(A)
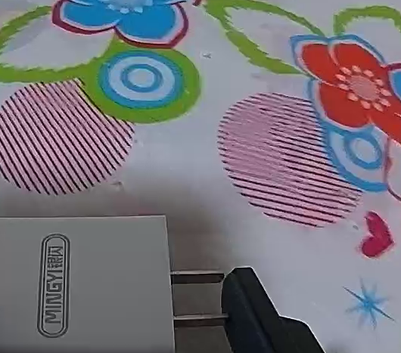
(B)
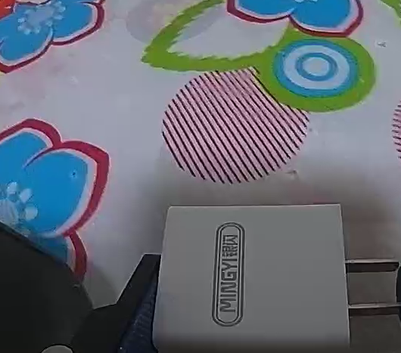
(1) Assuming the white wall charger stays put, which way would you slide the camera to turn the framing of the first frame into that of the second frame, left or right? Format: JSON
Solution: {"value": "left"}
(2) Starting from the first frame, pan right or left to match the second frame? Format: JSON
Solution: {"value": "left"}
